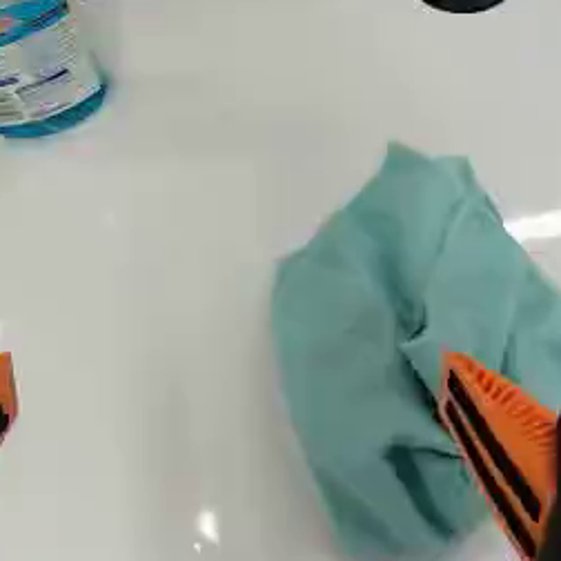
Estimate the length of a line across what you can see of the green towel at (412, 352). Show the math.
Physical span ~ 17.9 cm
Edge pixels: (304, 442), (528, 256)
Apparent span = sqrt((528 - 304)**2 + (442 - 256)**2) = 291 px
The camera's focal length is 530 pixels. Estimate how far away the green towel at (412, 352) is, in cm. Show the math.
Depth = focal length * physical span / apparent span = 530 * 17.9 / 291 = 32.6 cm
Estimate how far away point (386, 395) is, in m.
0.284
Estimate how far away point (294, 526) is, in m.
0.289
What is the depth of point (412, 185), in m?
0.344
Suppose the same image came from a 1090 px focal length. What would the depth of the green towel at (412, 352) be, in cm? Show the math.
Depth = focal length * physical span / apparent span = 1090 * 17.9 / 291 = 67.0 cm
